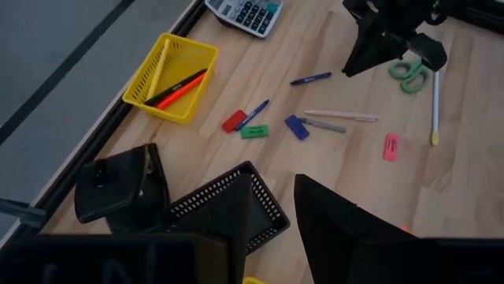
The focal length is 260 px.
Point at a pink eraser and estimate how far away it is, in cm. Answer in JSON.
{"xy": [392, 138], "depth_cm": 46.4}
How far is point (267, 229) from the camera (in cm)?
36.4
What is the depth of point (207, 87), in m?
0.488
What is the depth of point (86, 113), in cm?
136.8
